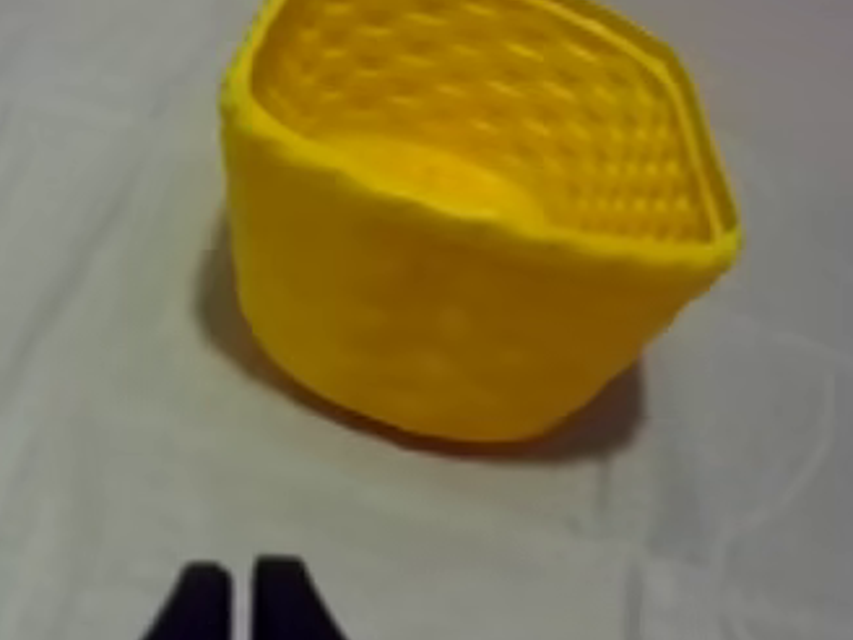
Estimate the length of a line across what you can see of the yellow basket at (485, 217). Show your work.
Real size ≈ 15.9 cm
Edges: (226, 84), (678, 309)
Size in the image = √((678 - 226)² + (309 - 84)²) = 505 px
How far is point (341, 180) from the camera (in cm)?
28.3
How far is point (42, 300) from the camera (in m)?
0.37
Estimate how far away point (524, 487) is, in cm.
35.9
